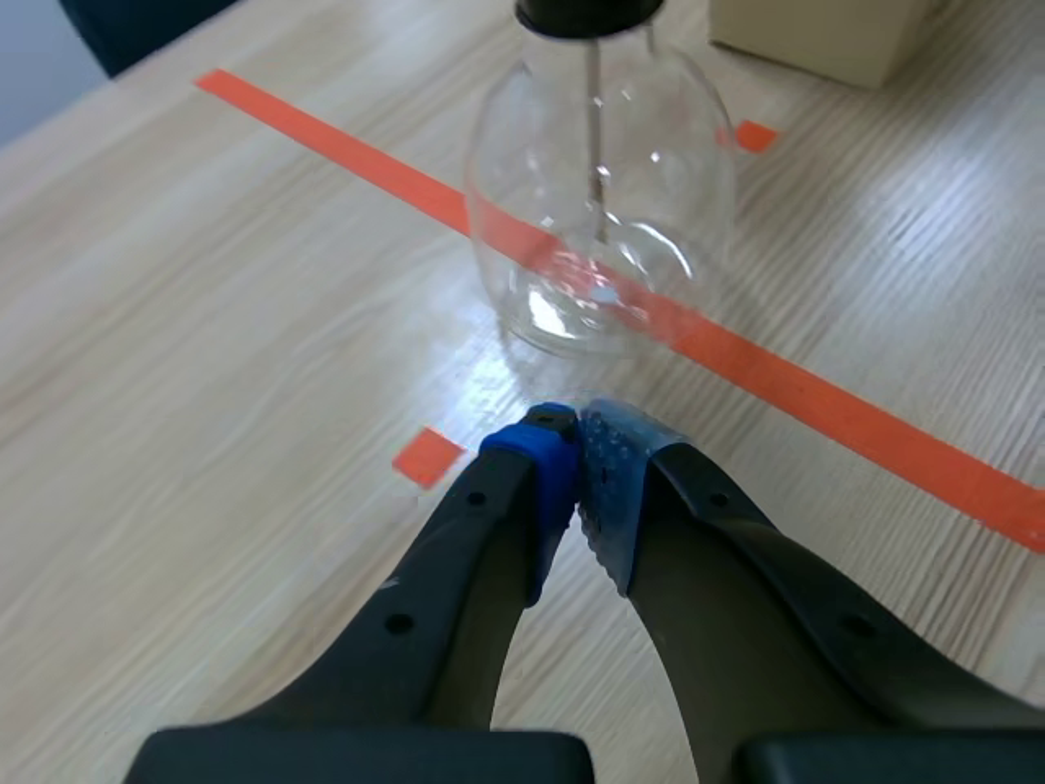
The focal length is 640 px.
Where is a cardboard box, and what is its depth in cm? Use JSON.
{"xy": [854, 41], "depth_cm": 29.6}
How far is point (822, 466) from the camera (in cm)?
21.2
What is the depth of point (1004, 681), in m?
0.172
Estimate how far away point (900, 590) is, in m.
0.188
